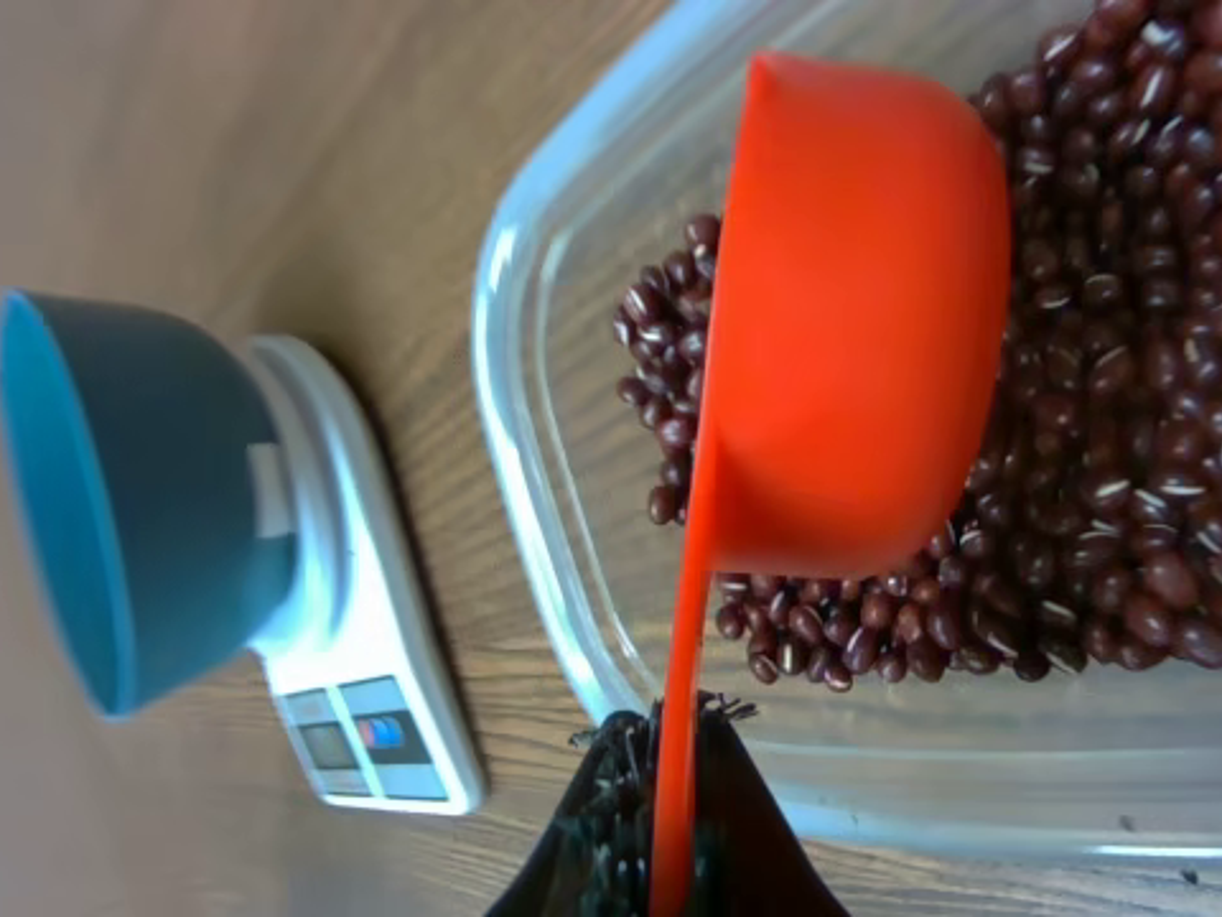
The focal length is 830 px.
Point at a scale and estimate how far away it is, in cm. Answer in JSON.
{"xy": [347, 648], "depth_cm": 34.5}
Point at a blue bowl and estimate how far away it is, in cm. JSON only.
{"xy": [131, 406], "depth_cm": 26.8}
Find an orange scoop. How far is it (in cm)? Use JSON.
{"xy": [866, 215], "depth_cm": 9.2}
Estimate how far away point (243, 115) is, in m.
0.386
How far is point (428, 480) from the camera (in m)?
0.322
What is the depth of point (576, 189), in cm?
13.5
